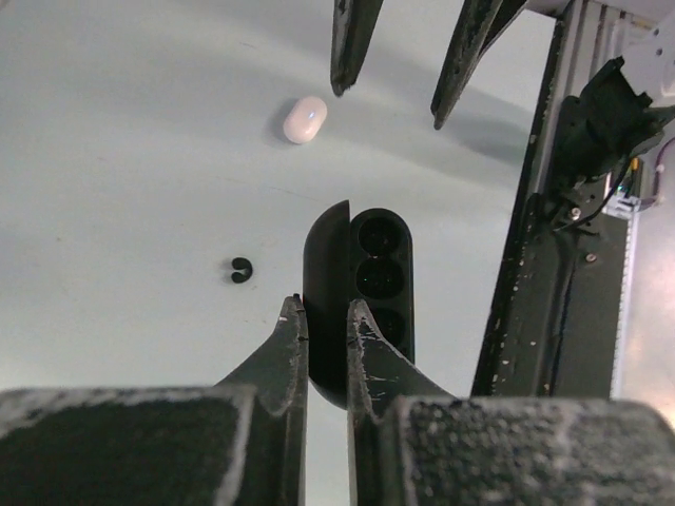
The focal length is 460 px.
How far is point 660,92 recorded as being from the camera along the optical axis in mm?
411

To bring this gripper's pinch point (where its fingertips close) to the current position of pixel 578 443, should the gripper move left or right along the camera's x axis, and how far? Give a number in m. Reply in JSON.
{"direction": "right", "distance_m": 0.018}

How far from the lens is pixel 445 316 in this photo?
0.481 meters

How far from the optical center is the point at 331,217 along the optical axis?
0.153 meters

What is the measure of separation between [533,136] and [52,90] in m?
0.603

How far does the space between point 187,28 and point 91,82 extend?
0.144 meters

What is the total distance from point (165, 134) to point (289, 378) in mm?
518

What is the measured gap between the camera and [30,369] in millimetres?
424

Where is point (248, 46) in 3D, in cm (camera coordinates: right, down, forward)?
(-11.8, -27.3, 60.0)

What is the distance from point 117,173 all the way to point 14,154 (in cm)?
11.9

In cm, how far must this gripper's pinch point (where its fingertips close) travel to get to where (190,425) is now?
11.7

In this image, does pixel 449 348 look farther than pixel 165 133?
No

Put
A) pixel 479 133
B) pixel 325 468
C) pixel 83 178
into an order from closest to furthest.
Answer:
pixel 325 468, pixel 83 178, pixel 479 133

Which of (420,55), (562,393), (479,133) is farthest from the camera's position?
(420,55)

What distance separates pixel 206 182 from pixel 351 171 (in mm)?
169

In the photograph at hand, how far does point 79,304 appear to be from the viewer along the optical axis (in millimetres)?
452

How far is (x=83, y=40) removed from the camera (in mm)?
581

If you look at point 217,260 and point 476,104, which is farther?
point 476,104

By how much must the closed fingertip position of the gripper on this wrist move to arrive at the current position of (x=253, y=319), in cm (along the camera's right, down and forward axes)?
(-8.4, 4.9, 31.2)

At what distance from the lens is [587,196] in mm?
538

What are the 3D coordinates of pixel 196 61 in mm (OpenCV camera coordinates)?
(-181, -247, 583)

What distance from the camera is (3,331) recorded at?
1.428ft

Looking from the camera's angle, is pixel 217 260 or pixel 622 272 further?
pixel 622 272

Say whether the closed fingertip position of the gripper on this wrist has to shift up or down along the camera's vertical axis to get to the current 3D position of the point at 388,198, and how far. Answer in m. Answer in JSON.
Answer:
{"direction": "up", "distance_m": 0.082}

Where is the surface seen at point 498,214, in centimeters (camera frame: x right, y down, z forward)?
(19.1, -4.5, 53.6)

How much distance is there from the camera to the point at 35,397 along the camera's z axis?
0.035m

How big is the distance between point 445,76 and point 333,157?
419 millimetres
